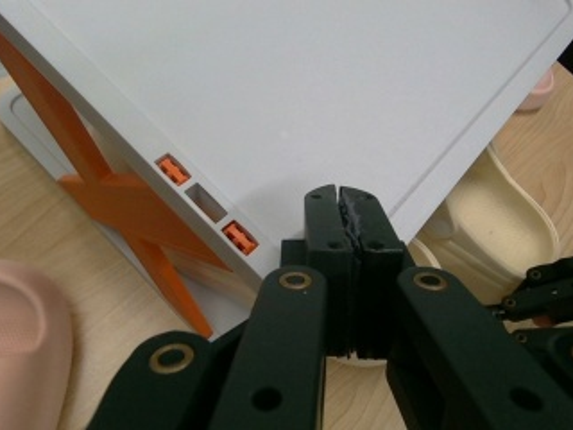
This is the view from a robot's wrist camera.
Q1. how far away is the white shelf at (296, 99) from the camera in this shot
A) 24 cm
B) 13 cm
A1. B

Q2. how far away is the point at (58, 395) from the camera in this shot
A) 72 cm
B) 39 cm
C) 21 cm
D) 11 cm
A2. C

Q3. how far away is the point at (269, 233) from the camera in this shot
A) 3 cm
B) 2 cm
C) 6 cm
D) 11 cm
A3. D

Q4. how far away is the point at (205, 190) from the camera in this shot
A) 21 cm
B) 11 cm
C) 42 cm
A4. B

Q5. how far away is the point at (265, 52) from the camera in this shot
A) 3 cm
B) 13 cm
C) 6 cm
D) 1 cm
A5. B

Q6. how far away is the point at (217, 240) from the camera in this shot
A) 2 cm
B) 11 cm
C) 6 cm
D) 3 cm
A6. B

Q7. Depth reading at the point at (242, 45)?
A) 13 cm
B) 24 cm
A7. A

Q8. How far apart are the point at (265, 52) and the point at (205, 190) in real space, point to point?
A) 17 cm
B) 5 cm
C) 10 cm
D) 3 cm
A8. B

